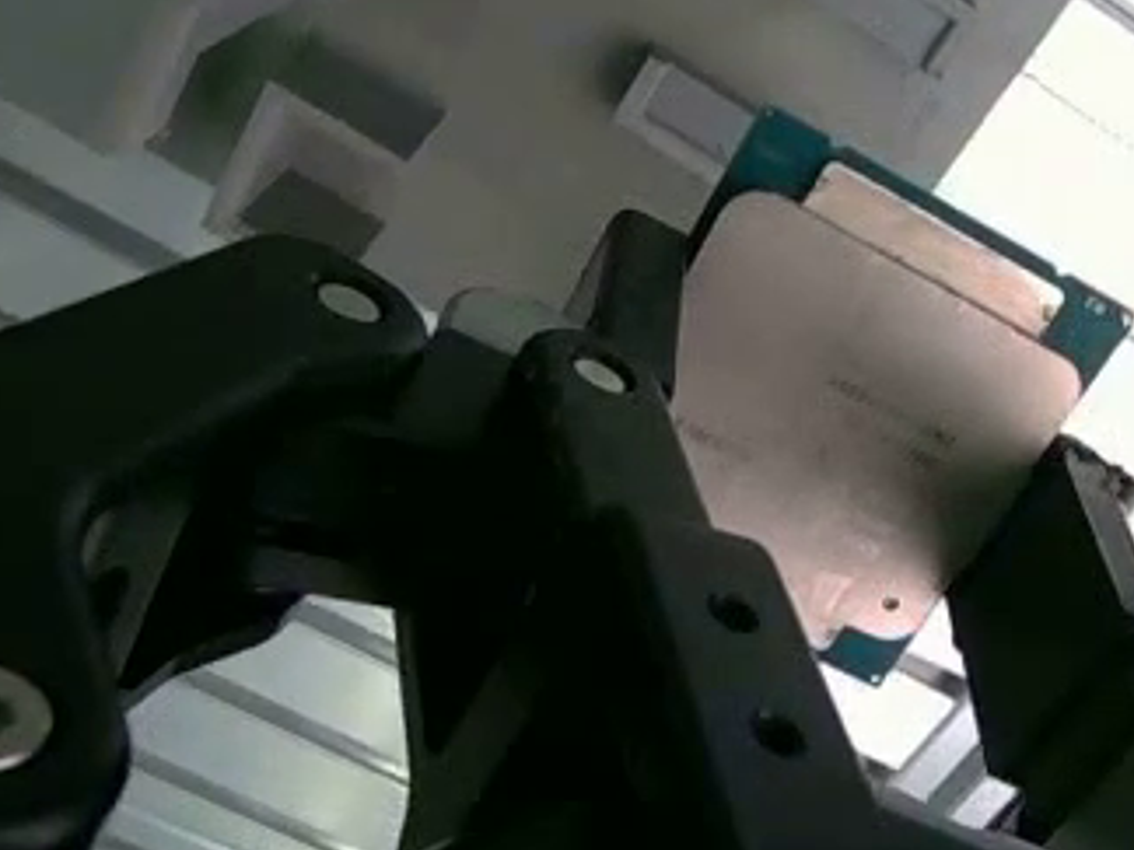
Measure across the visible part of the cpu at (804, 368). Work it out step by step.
True size ~ 4.1 cm
Edge pixels: (685, 286), (1005, 505)
Size in the image = sqrt((1005 - 685)**2 + (505 - 286)**2) = 388 px
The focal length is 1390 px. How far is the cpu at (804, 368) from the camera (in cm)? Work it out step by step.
Depth = focal length * true size / size in the image = 1390 * 4.1 / 388 = 14.7 cm
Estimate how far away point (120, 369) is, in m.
0.087
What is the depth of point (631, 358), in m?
0.113
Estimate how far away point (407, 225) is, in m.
0.340
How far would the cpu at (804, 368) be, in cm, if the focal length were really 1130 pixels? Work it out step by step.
Depth = focal length * true size / size in the image = 1130 * 4.1 / 388 = 11.9 cm
